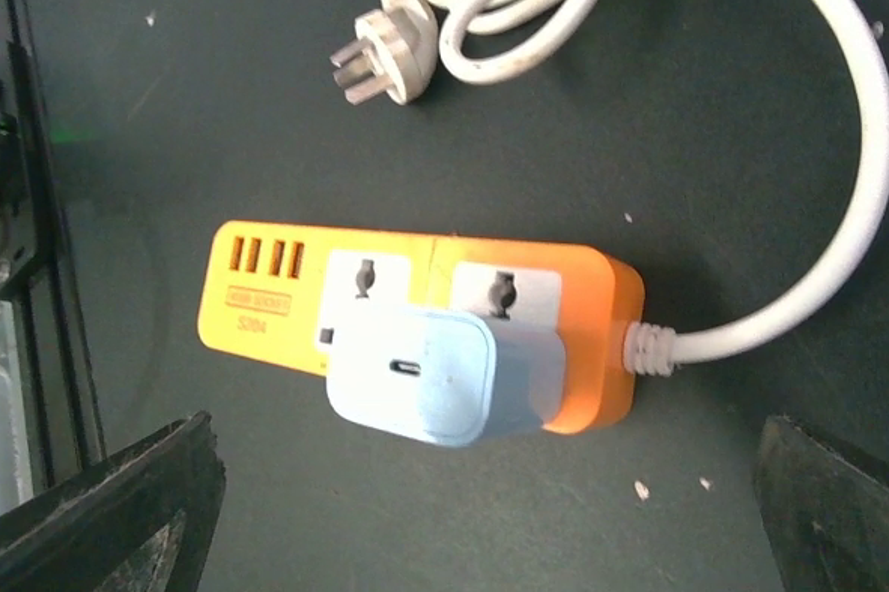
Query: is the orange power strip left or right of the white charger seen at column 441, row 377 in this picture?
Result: left
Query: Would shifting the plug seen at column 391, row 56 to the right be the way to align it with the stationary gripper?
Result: yep
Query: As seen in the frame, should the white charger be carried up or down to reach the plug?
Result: up
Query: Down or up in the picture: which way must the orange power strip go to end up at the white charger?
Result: down
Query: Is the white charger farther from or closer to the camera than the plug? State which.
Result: closer
